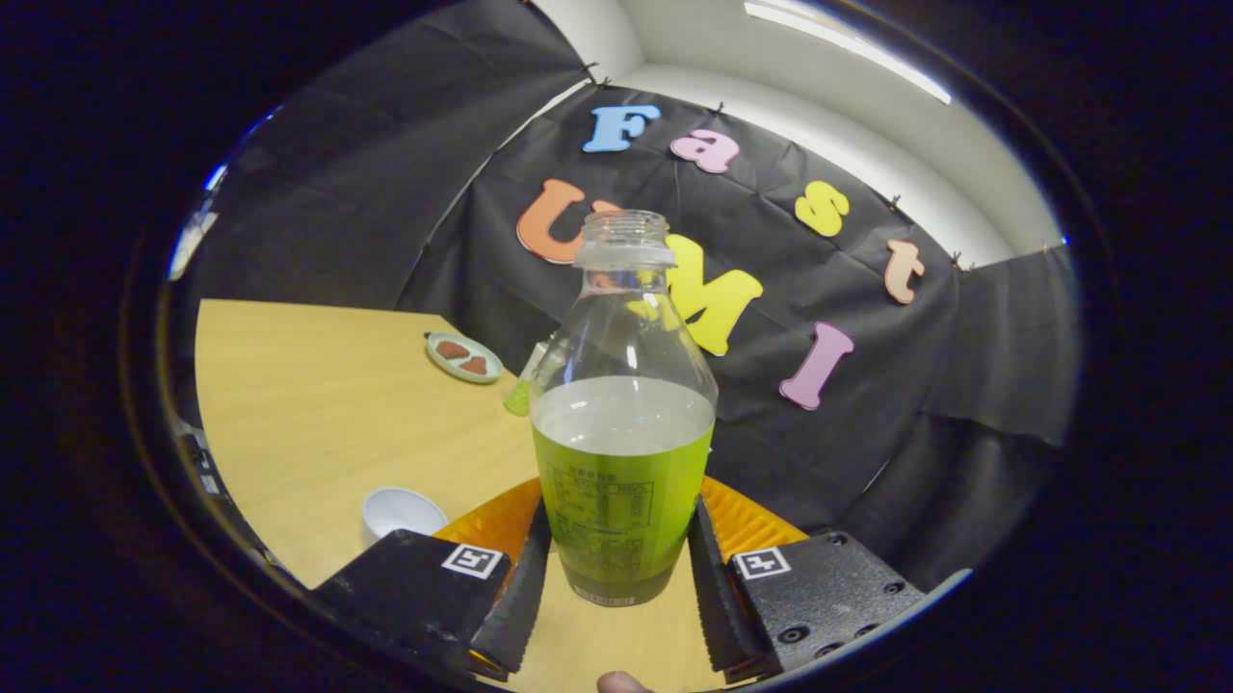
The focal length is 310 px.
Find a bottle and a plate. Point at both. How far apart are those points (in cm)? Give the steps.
Bottle: pixel (622, 393), depth ≈ 9.2 cm
Plate: pixel (438, 338), depth ≈ 67.0 cm
Difference across the image ≈ 46.5 cm
Depth difference = 67.0 - 9.2 = 57.8 cm
Total distance = √(difference across the image² + depth difference²) = √(46.5² + 57.8²) = 74.2 cm
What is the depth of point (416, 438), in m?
0.359
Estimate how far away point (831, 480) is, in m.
0.689
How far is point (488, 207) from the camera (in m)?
0.840
